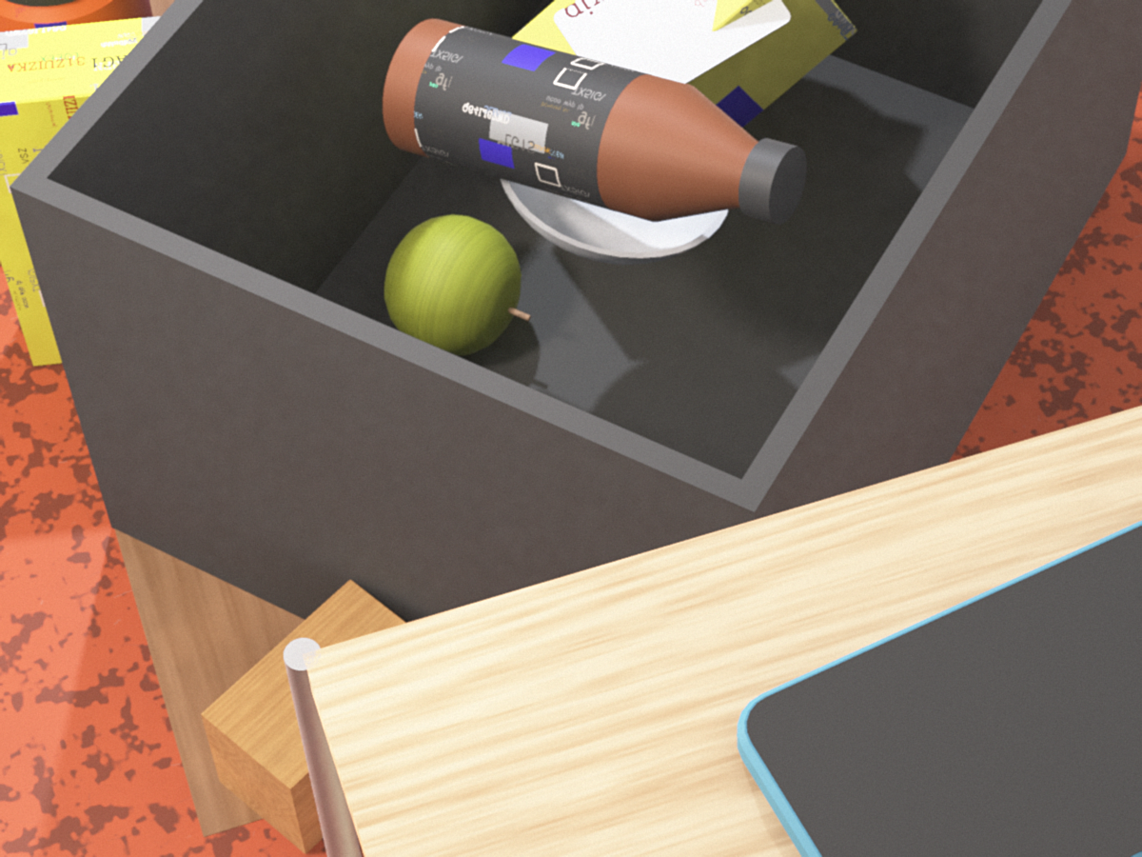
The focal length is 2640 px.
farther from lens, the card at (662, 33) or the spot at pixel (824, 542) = card at (662, 33)
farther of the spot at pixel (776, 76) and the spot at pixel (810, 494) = spot at pixel (776, 76)
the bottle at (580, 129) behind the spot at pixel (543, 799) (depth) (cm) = 42.0
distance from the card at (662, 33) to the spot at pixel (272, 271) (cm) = 19.9
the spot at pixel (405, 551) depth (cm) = 100.3
